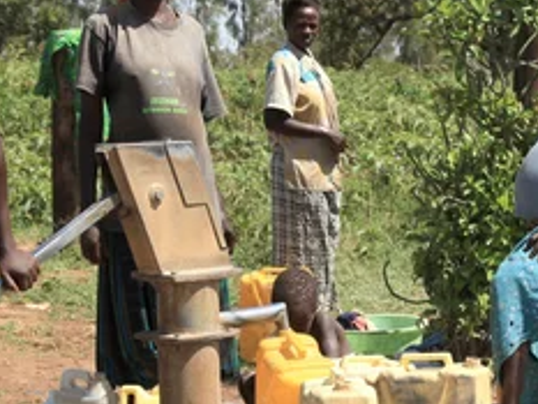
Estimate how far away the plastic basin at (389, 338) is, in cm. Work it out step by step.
Endpoints: (345, 333), (423, 333)
Actual size ≈ 36.6 cm
Size in pixels = 423 - 345 = 78 px
Focal length ≈ 1460 px
Depth = focal length × actual size / size in pixels = 1460 × 36.6 / 78 = 685.1 cm
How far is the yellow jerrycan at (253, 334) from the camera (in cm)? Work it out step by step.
Endpoints: (262, 267), (250, 369)
Actual size ≈ 41.9 cm
Size in pixels = √((262 - 250)² + (369 - 267)²) = 103 px
Depth = focal length × actual size / size in pixels = 1460 × 41.9 / 103 = 593.9 cm
